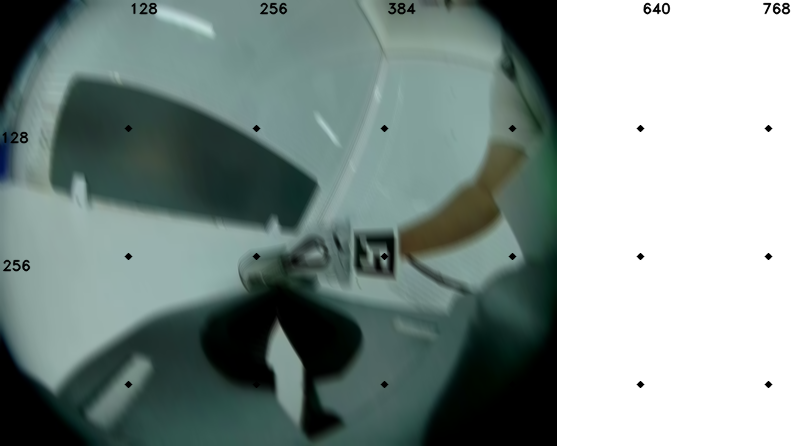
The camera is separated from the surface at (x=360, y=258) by 0.149 metres.
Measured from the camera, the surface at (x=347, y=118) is 0.495 metres away.
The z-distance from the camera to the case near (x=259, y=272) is 0.237 metres.
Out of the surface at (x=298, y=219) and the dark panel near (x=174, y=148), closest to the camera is the dark panel near (x=174, y=148).
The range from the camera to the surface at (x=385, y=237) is 0.131 metres.
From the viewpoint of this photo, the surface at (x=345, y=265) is 0.174 metres away.
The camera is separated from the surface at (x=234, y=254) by 0.270 metres.
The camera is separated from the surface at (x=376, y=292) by 0.363 metres.
